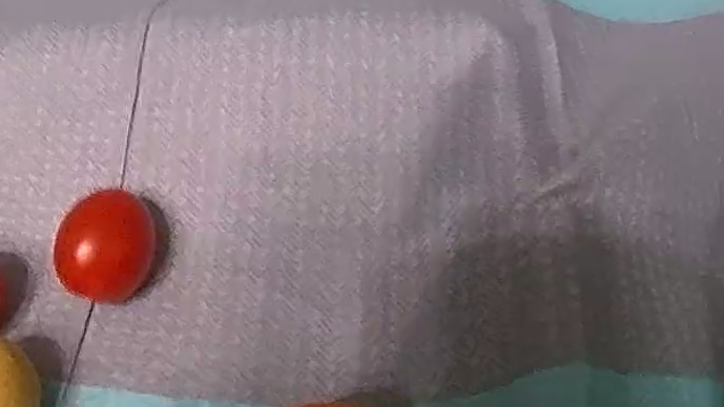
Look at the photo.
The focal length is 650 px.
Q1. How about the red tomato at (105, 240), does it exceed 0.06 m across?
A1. No

